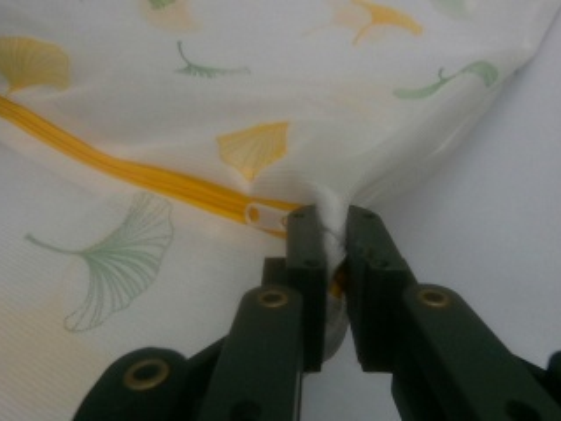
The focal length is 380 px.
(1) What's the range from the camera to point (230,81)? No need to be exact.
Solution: 21 cm from the camera.
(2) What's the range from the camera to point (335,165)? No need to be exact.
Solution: 15 cm from the camera.
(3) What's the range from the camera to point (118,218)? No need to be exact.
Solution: 16 cm from the camera.
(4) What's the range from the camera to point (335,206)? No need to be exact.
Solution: 11 cm from the camera.
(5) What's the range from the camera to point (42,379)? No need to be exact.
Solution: 13 cm from the camera.
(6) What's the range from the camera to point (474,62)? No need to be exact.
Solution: 24 cm from the camera.
